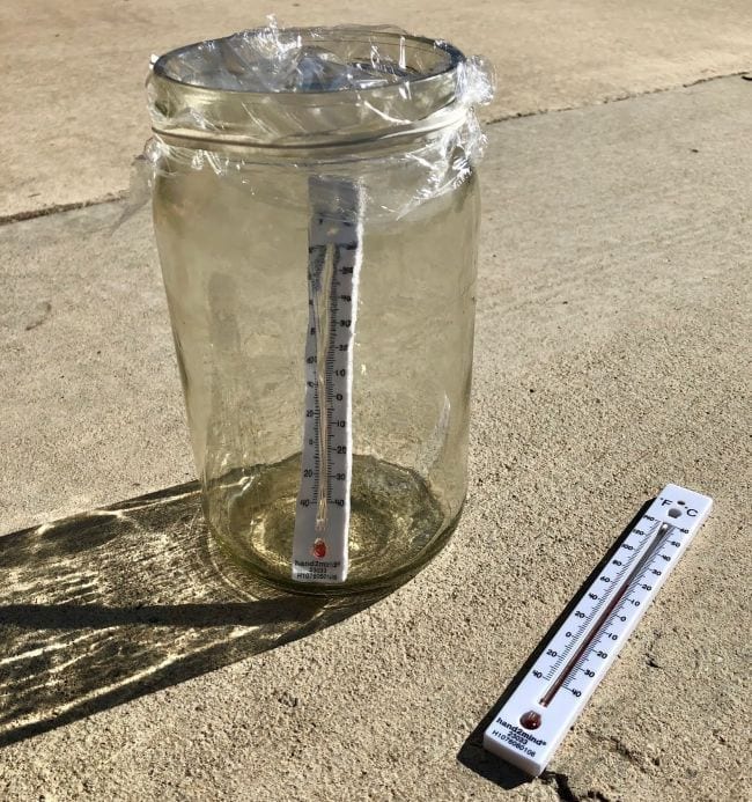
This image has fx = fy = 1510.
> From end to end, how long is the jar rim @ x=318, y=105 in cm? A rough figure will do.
10 centimeters
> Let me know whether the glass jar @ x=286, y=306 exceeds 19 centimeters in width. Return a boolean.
false
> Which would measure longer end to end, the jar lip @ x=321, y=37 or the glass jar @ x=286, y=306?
the glass jar
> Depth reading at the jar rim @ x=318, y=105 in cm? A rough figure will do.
49 centimeters
